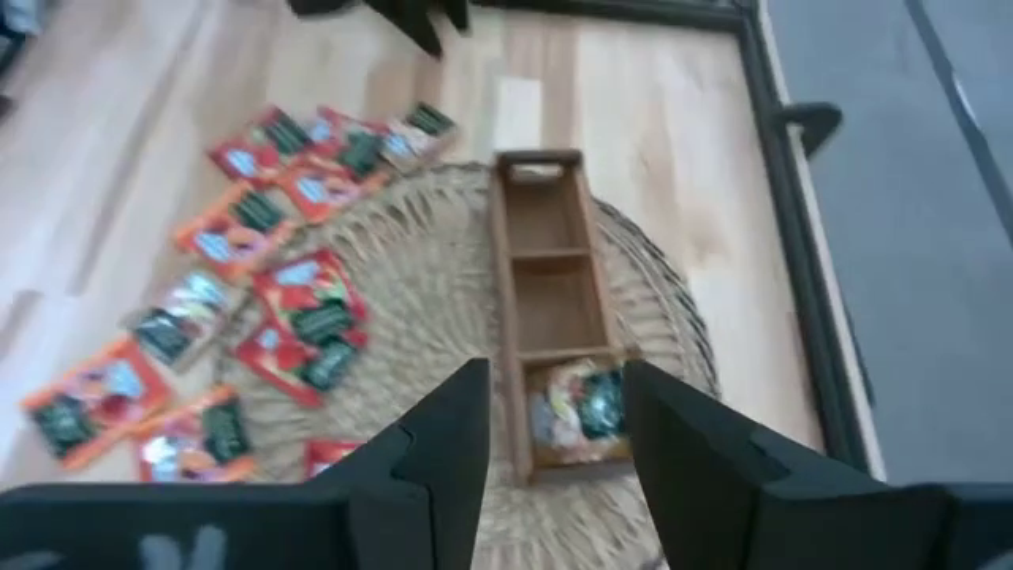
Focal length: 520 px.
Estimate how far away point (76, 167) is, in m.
0.434
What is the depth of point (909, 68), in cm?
182.0
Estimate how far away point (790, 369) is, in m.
0.416
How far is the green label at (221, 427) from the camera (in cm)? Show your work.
Physical size ≈ 3.9 cm
Opposite edges: (216, 406), (231, 460)
Size in the image = √((231 - 216)² + (460 - 406)²) = 56 px
Distance = focal length · physical size / size in the image = 520 · 3.9 / 56 = 36.2 cm
